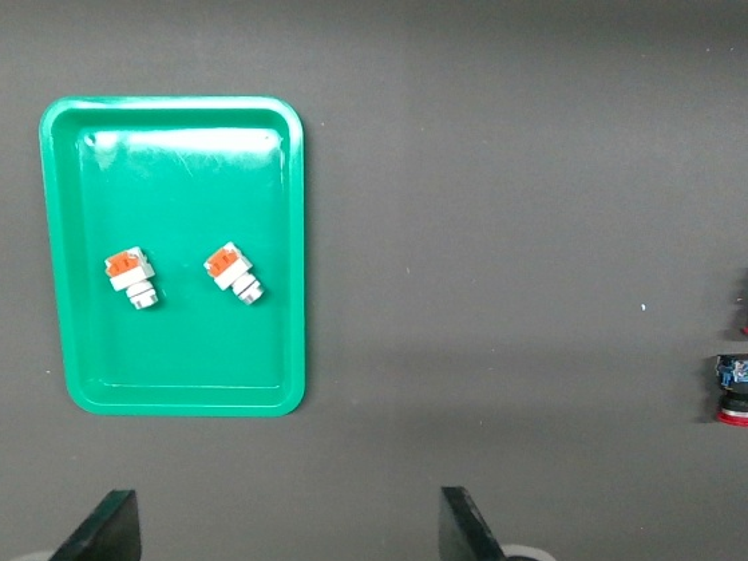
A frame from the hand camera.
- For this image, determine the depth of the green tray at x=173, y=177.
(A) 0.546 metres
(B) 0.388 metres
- A
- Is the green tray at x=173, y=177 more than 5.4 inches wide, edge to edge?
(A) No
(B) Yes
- B
